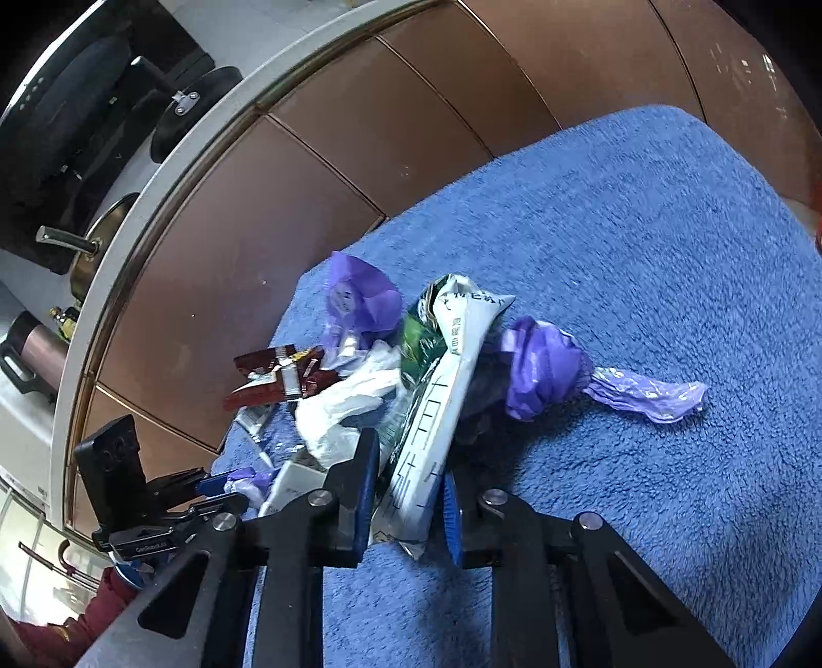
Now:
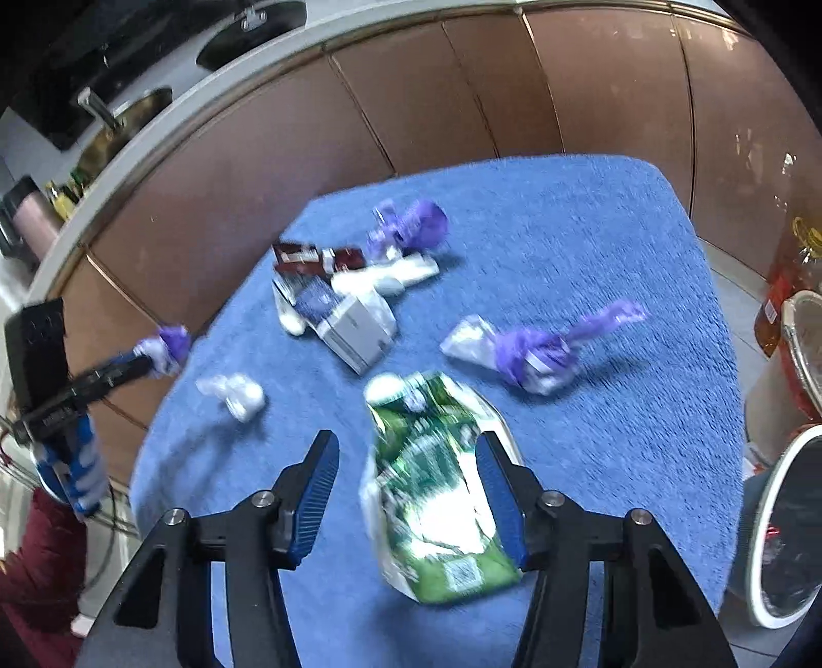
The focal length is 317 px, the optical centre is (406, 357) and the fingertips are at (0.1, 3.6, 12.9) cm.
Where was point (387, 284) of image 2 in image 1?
[351, 406]
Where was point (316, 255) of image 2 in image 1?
[273, 376]
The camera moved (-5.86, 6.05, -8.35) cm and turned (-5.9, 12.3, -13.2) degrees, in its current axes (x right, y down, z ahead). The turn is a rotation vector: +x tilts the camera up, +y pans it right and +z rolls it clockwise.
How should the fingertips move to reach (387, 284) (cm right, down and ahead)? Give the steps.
Same point in image 1: (351, 406)
Lens distortion: small
Corrected for the turn = (351, 406) rotated by (5.9, -12.3, 13.2) degrees = (272, 353)
Disparity in x = 272 - 387 = -115 px
Pixels from centre = 272 - 406 = -134 px
Depth = (focal length * move right - pixels from centre * move ahead) / disparity = (317 * (-5.86) - (-134) * (-8.35)) / (-115) = (-1857.62 - 1118.9) / (-115) = -2976.52 / (-115) = 25.9 cm
Right of the camera = (x - centre x) * depth / focal length = (387 - 406) * 25.9 / 317 = -1.6 cm
Down from the camera = (y - centre y) * depth / focal length = (284 - 357) * 25.9 / 317 = -6.0 cm
Offset = (right, down, depth) - fingertips = (-1.6, -6.0, 25.9) - (0.1, 3.6, 12.9) = (-1.7, -9.6, 13.0) cm
Between the fingers? no
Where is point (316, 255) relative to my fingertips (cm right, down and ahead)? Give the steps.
Same point in image 1: (273, 376)
Lens distortion: small
Corrected for the turn = (273, 376) rotated by (5.9, -12.3, 13.2) degrees = (186, 300)
Disparity in x = 186 - 316 = -130 px
Pixels from centre = 186 - 406 = -220 px
Depth = (focal length * move right - pixels from centre * move ahead) / disparity = (317 * (-5.86) - (-220) * (-8.35)) / (-130) = (-1857.62 - 1837) / (-130) = -3694.62 / (-130) = 28.4 cm
Right of the camera: about -8.6 cm
Down from the camera: about -9.8 cm
Offset = (right, down, depth) - fingertips = (-8.6, -9.8, 28.4) - (0.1, 3.6, 12.9) = (-8.7, -13.4, 15.5) cm
Between the fingers? no
